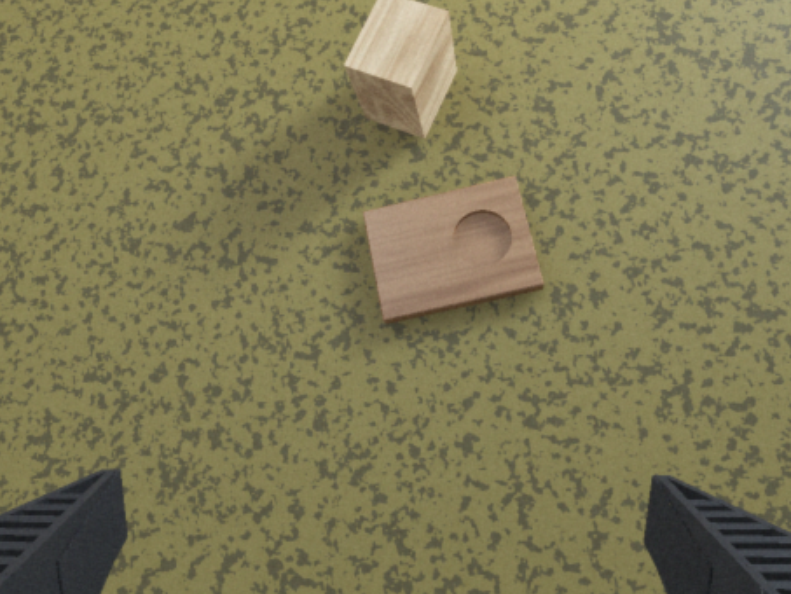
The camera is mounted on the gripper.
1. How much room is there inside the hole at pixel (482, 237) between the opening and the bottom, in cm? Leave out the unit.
0.4
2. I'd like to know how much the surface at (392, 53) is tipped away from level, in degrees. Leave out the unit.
0
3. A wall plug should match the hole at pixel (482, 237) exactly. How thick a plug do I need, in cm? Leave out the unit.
2.4
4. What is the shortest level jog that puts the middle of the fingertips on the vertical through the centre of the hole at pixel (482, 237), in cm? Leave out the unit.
9.6
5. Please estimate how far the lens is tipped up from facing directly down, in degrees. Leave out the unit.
16
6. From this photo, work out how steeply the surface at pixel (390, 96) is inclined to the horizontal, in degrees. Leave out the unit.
90
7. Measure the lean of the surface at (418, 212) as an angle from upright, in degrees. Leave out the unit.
90
